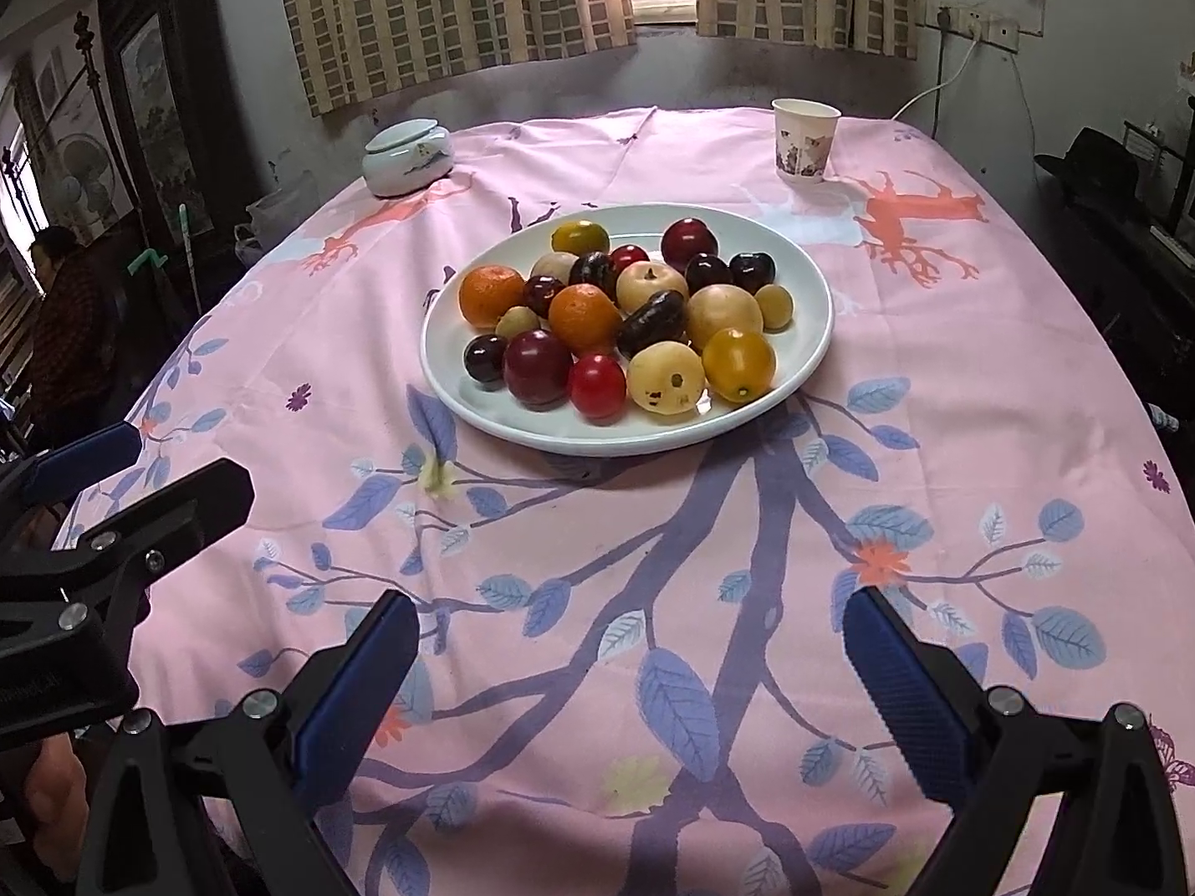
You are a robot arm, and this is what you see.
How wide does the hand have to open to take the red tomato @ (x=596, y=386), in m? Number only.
0.030
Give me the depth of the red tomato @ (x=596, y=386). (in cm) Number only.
25.6
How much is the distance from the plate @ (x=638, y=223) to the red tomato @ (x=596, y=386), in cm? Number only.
19.4
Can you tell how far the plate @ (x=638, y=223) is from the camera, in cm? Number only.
38.1
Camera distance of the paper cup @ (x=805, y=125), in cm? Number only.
41.6
